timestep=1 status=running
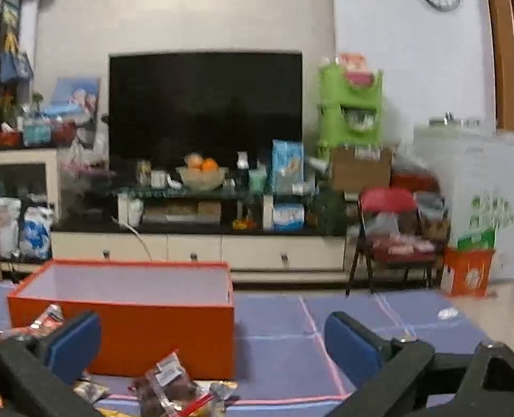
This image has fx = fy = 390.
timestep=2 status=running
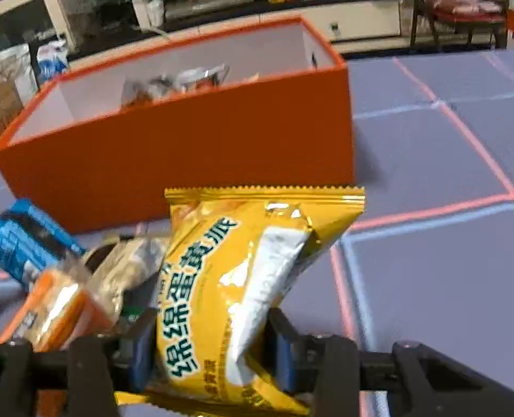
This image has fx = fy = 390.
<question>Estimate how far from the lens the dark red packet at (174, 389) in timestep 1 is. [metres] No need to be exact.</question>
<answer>0.4</answer>
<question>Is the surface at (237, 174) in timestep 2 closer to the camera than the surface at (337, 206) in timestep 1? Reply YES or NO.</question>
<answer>YES</answer>
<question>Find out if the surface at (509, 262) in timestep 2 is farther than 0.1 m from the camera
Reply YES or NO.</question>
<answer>YES</answer>
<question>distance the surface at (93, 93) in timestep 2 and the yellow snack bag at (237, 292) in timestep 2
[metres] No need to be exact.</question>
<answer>0.4</answer>
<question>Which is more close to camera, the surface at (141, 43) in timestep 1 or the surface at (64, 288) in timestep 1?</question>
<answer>surface at (64, 288) in timestep 1</answer>
